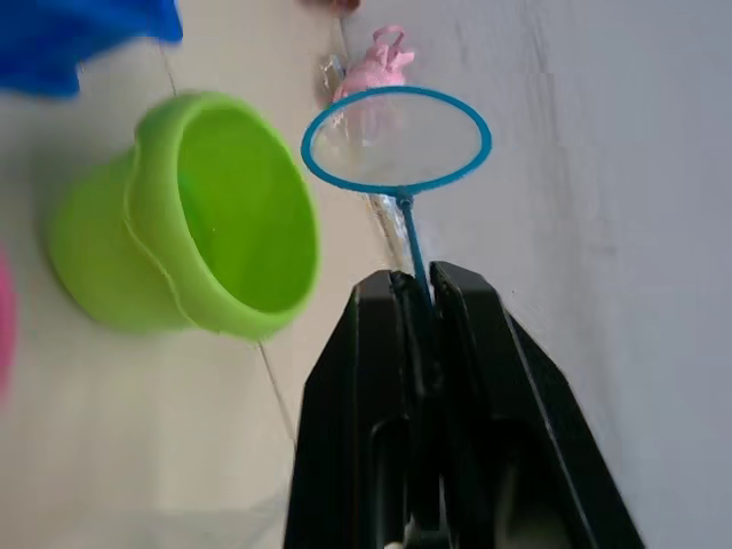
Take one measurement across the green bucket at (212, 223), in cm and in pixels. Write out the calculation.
Actual span ≈ 12.8 cm
Edges: (110, 325), (287, 149)
Span in the image = sqrt((287 - 110)^2 + (325 - 149)^2) = 250 px
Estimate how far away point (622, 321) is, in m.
0.664
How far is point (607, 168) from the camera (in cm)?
62.5
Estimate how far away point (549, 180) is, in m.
0.646
